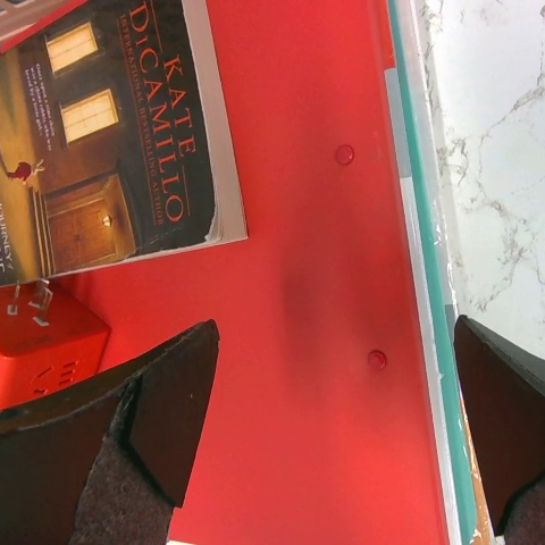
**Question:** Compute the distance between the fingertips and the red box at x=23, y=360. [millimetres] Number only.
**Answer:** 174

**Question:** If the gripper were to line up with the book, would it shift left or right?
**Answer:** left

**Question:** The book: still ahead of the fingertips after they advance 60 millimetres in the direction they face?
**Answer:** Yes

